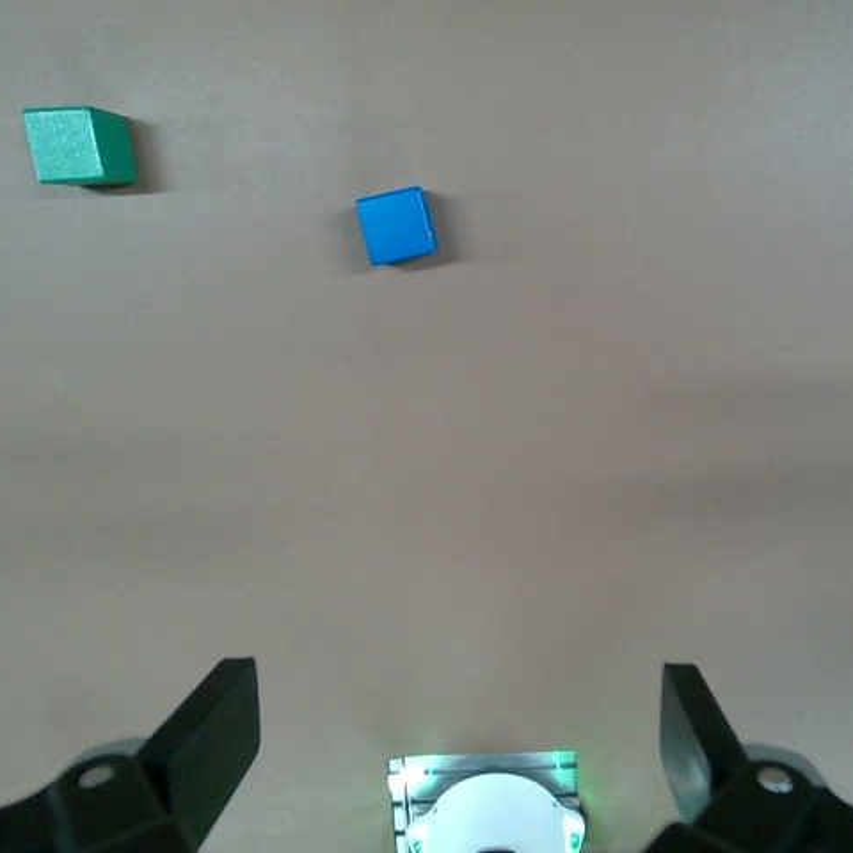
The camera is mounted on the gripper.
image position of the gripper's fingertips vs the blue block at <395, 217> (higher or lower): Lower.
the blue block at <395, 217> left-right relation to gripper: Left.
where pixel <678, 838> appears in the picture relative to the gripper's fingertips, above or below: Below.
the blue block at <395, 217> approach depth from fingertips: 37.3 centimeters.
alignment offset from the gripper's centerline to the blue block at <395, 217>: Left 7.3 centimeters; up 17.6 centimeters.
